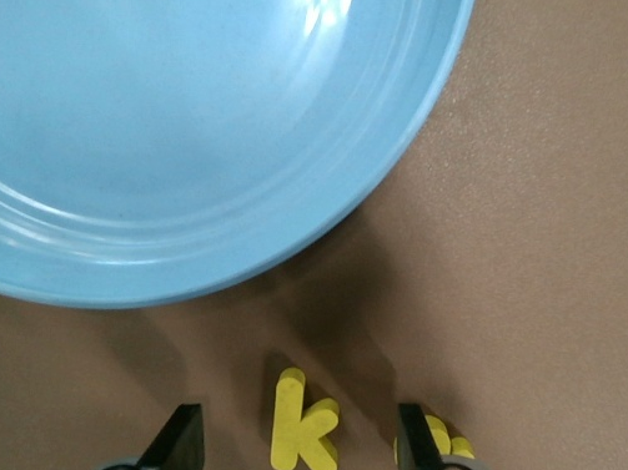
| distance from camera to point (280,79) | 14.1 centimetres |
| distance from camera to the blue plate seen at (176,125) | 14.6 centimetres |
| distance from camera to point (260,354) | 15.9 centimetres |
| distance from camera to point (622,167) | 14.3 centimetres |
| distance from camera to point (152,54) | 14.3 centimetres |
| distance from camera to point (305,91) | 14.1 centimetres |
